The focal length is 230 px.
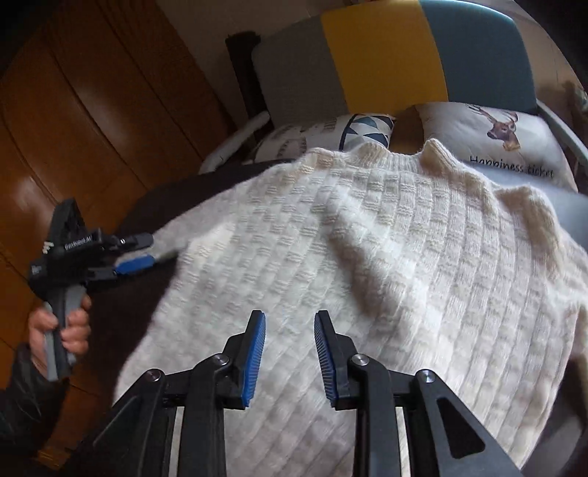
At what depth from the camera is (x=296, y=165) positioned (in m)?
0.291

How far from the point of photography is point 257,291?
0.195 metres

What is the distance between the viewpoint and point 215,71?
40.04 inches

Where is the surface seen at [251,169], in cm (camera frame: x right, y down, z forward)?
(-7.2, -16.8, 41.3)

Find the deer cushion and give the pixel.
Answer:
[496, 139]

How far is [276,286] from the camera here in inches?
7.52

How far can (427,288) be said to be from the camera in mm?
140

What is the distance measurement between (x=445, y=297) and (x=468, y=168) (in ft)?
0.518

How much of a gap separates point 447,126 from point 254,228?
0.551 metres

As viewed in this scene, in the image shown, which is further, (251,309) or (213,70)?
(213,70)

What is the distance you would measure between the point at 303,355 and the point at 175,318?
154mm

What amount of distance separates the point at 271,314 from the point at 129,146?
3.872 ft

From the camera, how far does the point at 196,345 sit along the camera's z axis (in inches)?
7.18

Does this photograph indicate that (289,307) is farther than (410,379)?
Yes

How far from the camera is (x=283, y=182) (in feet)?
0.933

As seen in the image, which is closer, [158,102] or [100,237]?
[100,237]

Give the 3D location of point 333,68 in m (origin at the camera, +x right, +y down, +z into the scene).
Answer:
(0.160, -0.666, 0.587)

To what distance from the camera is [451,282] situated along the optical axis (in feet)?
0.444
